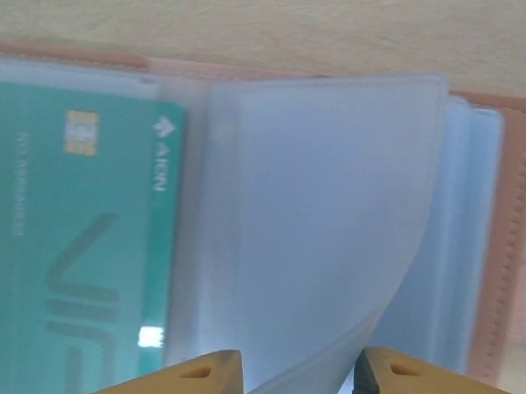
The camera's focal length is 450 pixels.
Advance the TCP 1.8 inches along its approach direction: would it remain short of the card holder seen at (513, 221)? No
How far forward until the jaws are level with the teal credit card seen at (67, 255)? 31 millimeters
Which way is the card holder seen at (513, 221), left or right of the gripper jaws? Right
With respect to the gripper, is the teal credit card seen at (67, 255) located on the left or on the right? Left
